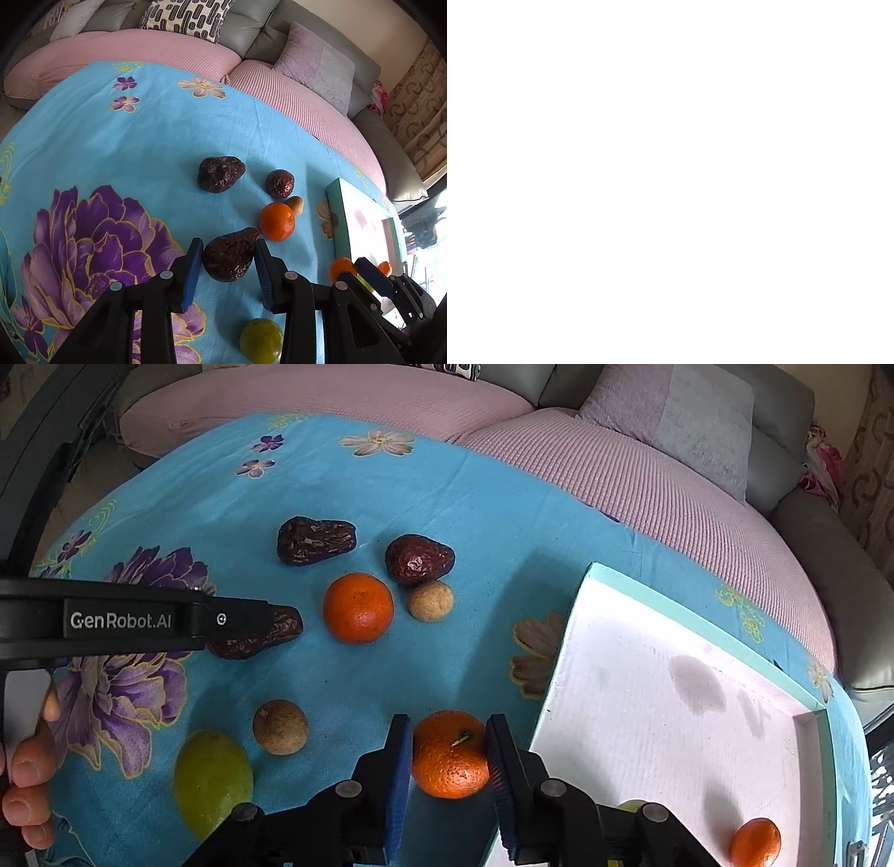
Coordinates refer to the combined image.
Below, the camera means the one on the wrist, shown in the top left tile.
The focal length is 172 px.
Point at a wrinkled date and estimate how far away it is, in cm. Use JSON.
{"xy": [227, 258], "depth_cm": 10.5}
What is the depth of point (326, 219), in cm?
21.5
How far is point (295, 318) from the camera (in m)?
0.051
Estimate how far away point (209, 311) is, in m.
0.113
